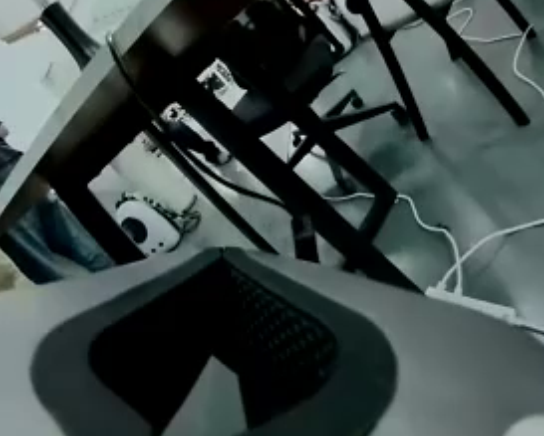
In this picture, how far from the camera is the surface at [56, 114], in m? approximately 0.194 m
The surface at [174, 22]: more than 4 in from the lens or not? yes
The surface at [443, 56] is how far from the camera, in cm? approximately 115.0 cm
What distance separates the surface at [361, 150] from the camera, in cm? approximately 124.4 cm
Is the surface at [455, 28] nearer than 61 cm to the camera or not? no
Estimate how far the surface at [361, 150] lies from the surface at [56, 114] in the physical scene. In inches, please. approximately 47.3 in
